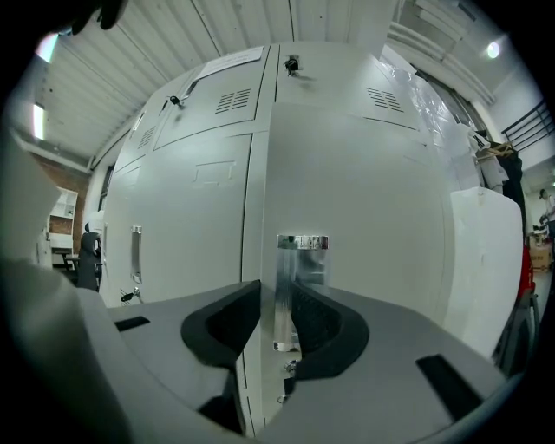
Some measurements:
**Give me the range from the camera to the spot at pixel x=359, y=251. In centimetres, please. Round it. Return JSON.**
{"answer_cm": 12}

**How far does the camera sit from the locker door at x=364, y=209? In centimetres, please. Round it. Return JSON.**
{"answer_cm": 12}

